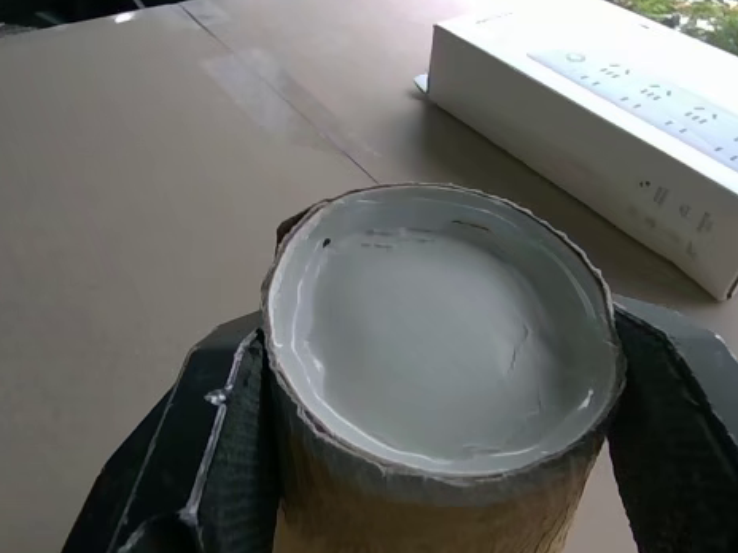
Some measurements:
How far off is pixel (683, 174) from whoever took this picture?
Approximately 12.8 inches.
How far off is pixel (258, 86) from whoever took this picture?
Approximately 20.0 inches.
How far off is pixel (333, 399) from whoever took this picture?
Approximately 3.2 inches.
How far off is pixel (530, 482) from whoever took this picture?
Approximately 3.0 inches.
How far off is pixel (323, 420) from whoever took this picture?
Approximately 3.1 inches.
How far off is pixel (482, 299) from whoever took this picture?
Approximately 3.8 inches.
